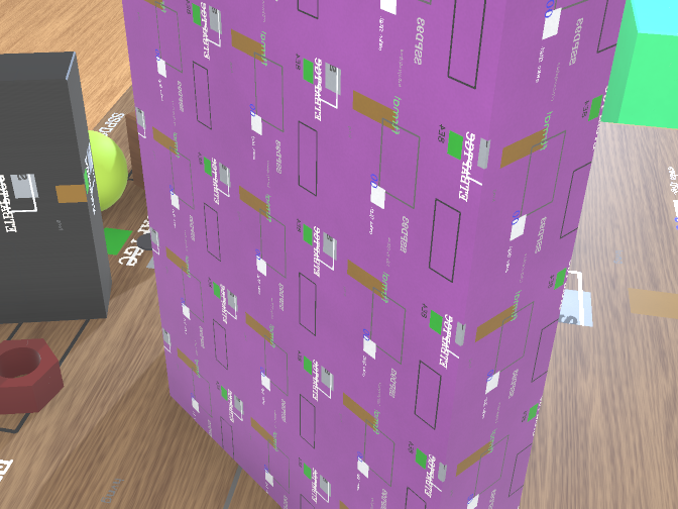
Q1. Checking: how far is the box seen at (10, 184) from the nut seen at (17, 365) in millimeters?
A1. 103 mm.

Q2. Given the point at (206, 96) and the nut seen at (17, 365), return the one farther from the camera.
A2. The nut seen at (17, 365).

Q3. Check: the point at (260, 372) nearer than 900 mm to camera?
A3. Yes.

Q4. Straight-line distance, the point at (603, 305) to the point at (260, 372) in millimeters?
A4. 268 mm.

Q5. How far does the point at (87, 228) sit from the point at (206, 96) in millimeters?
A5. 198 mm.

